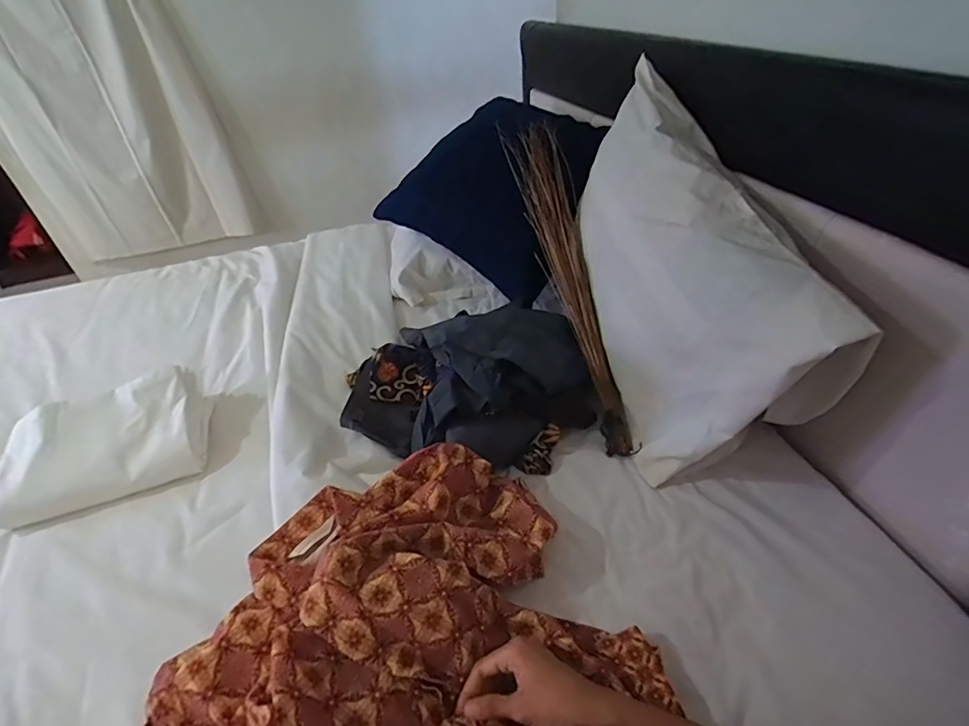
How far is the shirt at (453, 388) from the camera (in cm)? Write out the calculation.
Opposite edges: (346, 379), (598, 411)
Physical size ≈ 42.0 cm
Apparent size = sqrt((598 - 346)^2 + (411 - 379)^2) = 254 px
Focal length ≈ 490 px
Depth = focal length * physical size / apparent size = 490 * 42.0 / 254 = 81.0 cm
